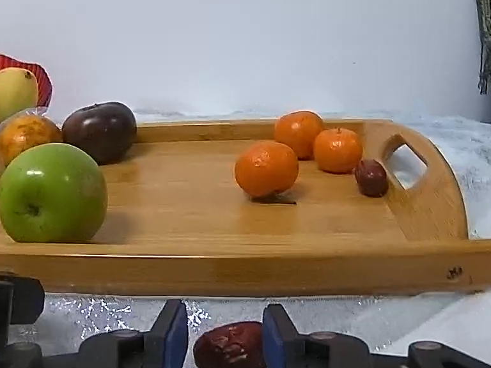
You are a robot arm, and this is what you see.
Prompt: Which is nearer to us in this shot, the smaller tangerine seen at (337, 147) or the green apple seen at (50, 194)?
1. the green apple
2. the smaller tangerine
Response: 1.

